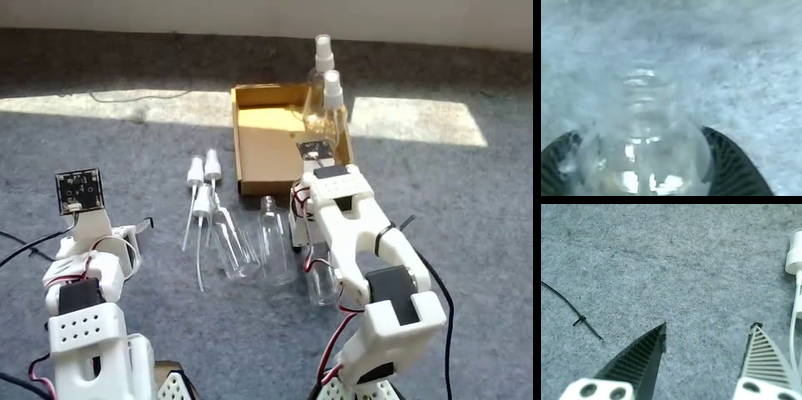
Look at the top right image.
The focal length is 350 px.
### how far away is point (549,29) from the camera in this shot
No need to be exact.
Close to 98 millimeters.

### Where along the depth axis is point (742,12), counting from the camera? No need to be exact.
That's 96 millimeters.

### Give the depth of point (756,103) relative to the camera. No need to be exact.
The depth is 113 millimeters.

### Please estimate how far point (549,29) lies from point (777,18). No need to be exact.
Close to 65 millimeters.

